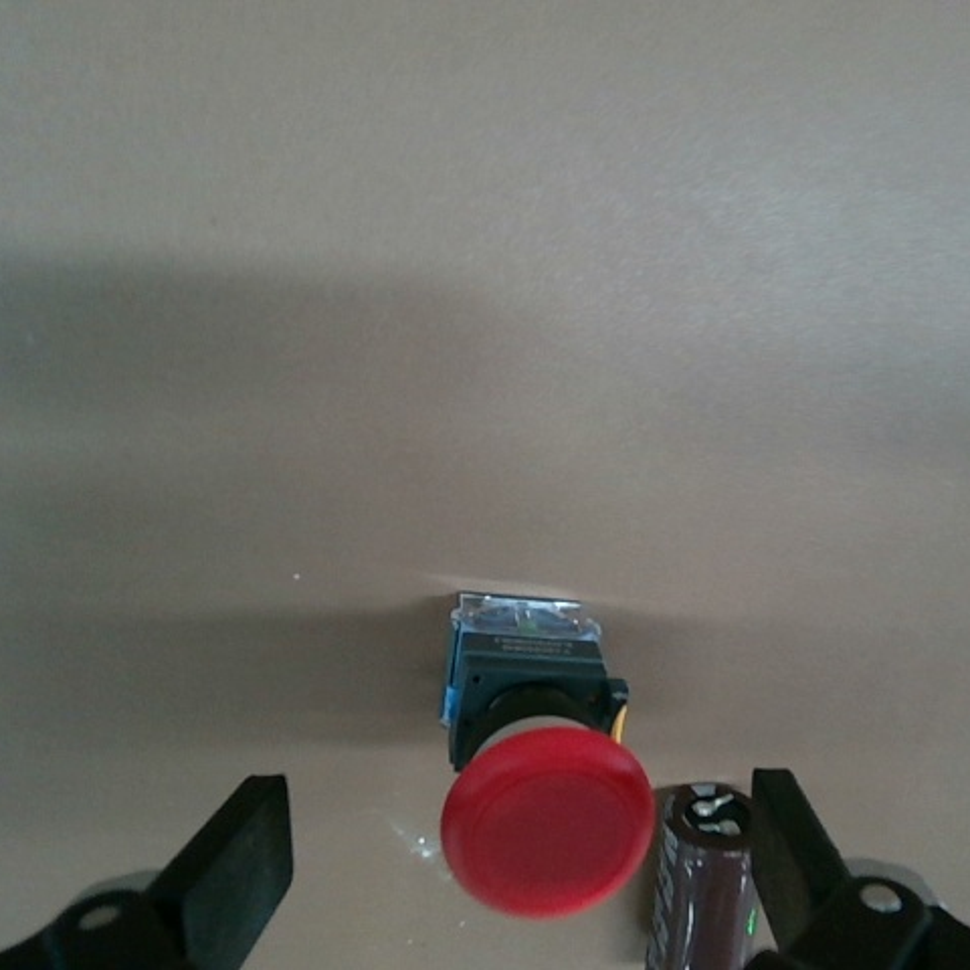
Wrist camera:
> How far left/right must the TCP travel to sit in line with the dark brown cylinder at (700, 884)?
4.5 cm right to line up with the dark brown cylinder at (700, 884).
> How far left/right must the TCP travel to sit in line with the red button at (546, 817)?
0.6 cm right to line up with the red button at (546, 817).
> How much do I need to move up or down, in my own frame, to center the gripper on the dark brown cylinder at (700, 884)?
That's 5.0 cm down, gripper frame.
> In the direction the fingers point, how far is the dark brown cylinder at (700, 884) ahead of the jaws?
Still 4.7 cm.
